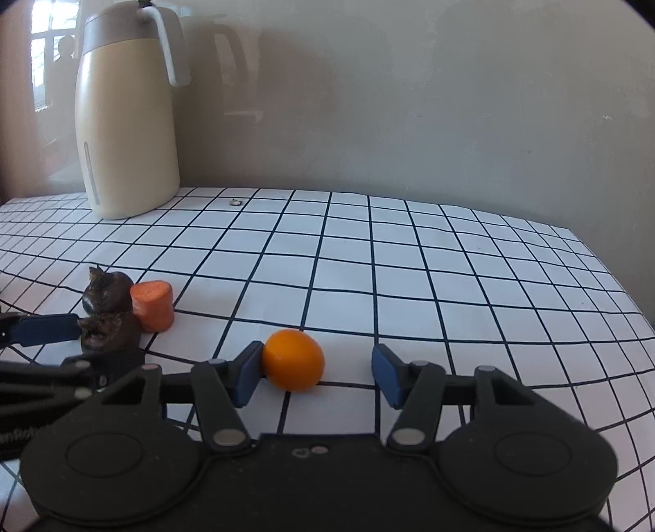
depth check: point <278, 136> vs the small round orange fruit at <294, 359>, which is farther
point <278, 136>
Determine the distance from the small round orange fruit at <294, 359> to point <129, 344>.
104 mm
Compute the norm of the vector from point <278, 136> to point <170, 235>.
193 mm
